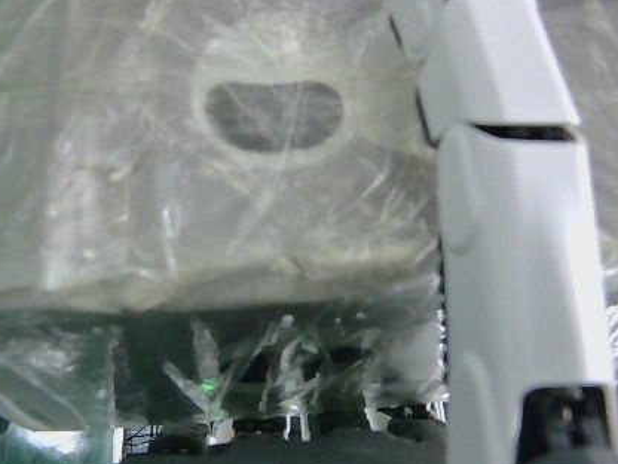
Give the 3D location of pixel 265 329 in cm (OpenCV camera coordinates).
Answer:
(-1.1, 2.4, 16.7)

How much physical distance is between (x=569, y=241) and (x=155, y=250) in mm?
83

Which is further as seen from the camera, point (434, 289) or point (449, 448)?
point (434, 289)

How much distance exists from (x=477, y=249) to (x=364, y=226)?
0.036m

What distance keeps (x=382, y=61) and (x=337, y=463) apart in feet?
0.324

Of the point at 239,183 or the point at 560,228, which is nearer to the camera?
the point at 560,228

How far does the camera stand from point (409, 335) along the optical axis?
0.580 feet

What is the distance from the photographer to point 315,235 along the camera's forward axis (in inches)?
5.86

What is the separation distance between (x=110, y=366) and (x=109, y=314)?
0.133ft

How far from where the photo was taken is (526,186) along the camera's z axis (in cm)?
12.0

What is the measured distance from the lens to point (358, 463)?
0.169m

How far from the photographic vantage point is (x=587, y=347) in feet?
0.370

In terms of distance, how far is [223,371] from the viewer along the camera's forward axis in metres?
0.191

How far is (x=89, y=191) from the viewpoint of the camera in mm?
156

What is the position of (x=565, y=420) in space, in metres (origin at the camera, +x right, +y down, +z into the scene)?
(0.041, 0.030, 0.112)

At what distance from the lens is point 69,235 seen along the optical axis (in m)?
0.150

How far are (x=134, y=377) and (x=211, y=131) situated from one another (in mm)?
76

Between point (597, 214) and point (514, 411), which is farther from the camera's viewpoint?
point (597, 214)

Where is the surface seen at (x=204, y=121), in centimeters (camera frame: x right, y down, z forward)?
(-2.5, -2.7, 16.5)

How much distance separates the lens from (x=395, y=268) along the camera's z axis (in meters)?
0.147

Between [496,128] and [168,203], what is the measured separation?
2.82 inches
